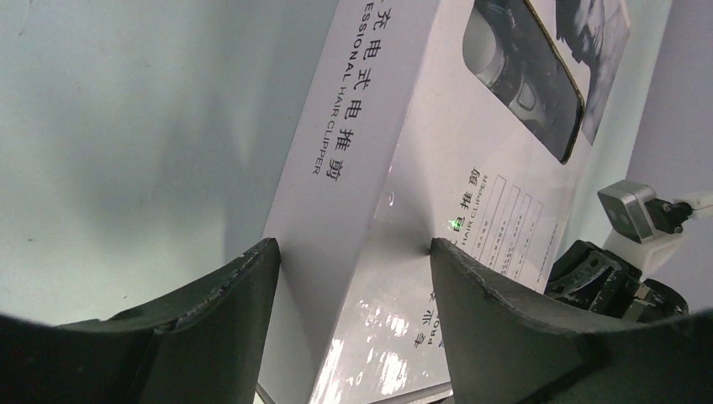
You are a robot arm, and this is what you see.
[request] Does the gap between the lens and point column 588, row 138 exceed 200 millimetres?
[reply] Yes
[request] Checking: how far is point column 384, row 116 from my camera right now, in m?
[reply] 0.127 metres
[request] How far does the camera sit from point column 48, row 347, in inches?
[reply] 1.7 inches
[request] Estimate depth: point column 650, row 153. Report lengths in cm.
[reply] 63.0 centimetres
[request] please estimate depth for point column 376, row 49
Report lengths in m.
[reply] 0.137 metres
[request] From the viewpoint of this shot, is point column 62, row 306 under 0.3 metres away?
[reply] Yes
